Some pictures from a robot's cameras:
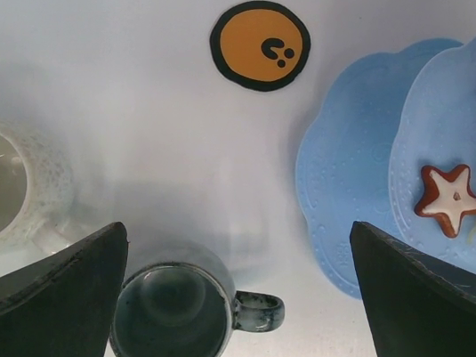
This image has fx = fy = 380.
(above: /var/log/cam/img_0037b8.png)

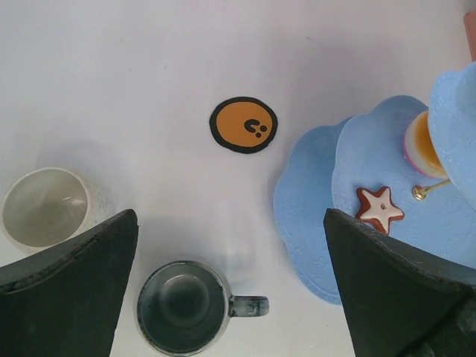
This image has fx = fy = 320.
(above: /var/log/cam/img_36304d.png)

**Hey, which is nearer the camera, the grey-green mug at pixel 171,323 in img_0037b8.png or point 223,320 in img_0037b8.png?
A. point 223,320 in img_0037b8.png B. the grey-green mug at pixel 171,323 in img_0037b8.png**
A. point 223,320 in img_0037b8.png

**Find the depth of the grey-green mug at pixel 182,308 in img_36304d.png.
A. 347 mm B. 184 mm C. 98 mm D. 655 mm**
A. 347 mm

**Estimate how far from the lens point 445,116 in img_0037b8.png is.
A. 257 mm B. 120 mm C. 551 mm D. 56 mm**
A. 257 mm

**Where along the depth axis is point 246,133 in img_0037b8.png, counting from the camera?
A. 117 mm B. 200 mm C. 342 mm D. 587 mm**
C. 342 mm

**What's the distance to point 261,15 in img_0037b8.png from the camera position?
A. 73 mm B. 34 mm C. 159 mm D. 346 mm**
D. 346 mm

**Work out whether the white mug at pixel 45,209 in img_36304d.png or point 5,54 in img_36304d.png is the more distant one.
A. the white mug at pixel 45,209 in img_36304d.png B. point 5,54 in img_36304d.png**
B. point 5,54 in img_36304d.png

